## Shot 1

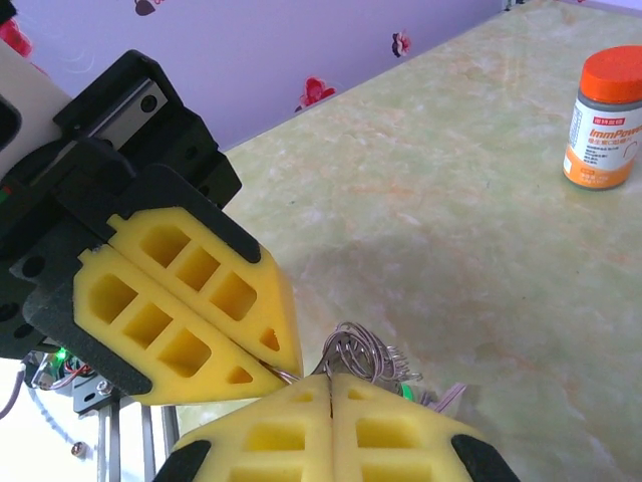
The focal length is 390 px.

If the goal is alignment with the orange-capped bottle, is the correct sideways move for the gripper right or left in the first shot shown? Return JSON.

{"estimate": "right"}

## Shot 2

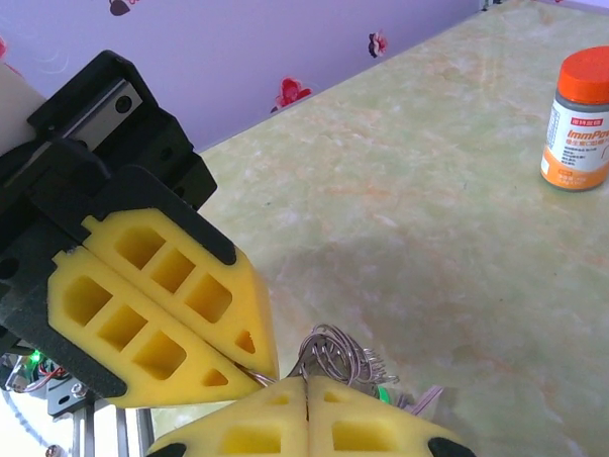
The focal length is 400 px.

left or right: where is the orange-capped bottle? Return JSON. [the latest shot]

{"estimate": "right"}

